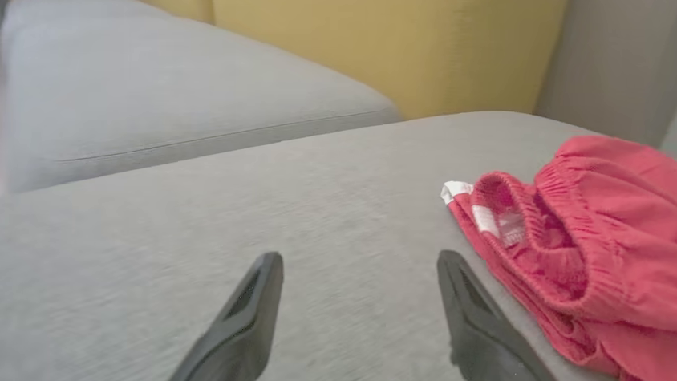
the garment seen at (646, 288) depth from viewpoint	14.9 cm
distance between point (133, 316) and the garment seen at (646, 288)	21.4 cm
Euclidean point (66, 154)–point (235, 264)	35.3 cm
point (540, 310) depth (from camera)	17.3 cm
